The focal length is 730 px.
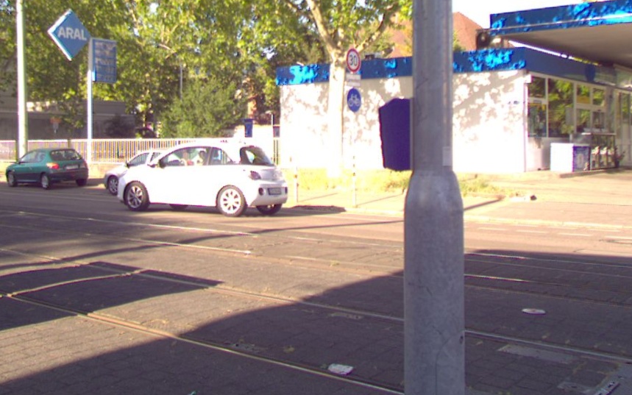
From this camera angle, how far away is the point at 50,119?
5039 centimetres

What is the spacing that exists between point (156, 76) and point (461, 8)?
5716cm

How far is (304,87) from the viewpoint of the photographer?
28124mm

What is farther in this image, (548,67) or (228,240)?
(548,67)

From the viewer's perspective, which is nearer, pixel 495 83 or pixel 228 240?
pixel 228 240

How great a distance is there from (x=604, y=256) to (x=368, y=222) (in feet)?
18.3

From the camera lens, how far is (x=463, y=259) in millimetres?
8877

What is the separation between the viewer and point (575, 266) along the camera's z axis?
8.36 meters

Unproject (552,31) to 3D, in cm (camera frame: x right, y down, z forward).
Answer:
(719, -497, 2308)

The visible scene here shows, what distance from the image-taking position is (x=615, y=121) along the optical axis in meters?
31.9

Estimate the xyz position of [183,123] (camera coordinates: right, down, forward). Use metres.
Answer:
(-6.59, -3.53, 35.89)

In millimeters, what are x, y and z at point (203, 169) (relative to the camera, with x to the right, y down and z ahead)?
(-2224, -533, 14283)

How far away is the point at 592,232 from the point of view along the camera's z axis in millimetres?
13229

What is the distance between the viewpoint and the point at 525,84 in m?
23.5

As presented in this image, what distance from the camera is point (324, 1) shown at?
24.4 meters

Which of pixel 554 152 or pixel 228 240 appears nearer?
pixel 228 240

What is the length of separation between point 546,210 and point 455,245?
6981mm

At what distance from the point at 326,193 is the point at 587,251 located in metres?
11.8

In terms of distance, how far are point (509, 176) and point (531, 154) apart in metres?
1.51

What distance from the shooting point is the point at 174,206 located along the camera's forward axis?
48.3 ft

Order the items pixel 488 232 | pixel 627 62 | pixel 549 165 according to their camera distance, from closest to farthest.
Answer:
1. pixel 488 232
2. pixel 549 165
3. pixel 627 62

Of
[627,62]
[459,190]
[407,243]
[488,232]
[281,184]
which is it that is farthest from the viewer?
[627,62]

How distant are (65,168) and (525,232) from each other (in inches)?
674
